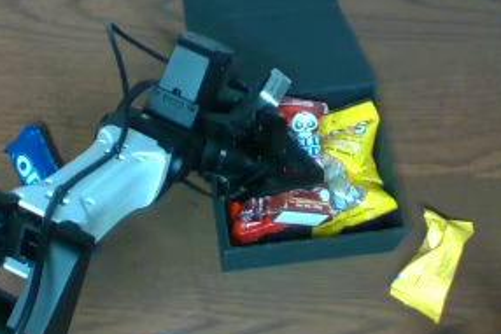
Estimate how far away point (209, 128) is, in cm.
78.1
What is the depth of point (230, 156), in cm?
78.9
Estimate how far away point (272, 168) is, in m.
0.774
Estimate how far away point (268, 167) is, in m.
0.772
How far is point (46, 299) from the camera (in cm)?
50.7
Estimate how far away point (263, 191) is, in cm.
83.0
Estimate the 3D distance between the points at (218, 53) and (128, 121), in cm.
11.2
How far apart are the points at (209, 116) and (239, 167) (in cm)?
5.9
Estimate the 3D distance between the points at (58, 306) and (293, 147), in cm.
39.8
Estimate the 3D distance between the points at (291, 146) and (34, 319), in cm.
40.9
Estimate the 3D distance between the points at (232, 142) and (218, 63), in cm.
8.4
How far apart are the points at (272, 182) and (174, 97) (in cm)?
14.0
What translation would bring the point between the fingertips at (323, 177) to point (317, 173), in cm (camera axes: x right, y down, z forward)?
-0.7, -0.3, -1.0
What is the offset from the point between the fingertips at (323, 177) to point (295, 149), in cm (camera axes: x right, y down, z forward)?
-3.4, -2.8, -2.6
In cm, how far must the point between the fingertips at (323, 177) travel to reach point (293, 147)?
5.4
